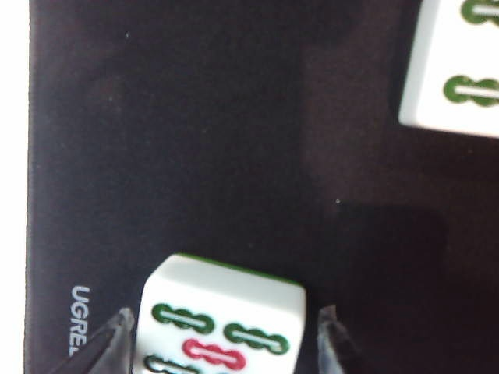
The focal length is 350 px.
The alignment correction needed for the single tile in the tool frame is 1 millimetre right and 4 millimetres up.
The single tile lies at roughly 92 millimetres from the camera.
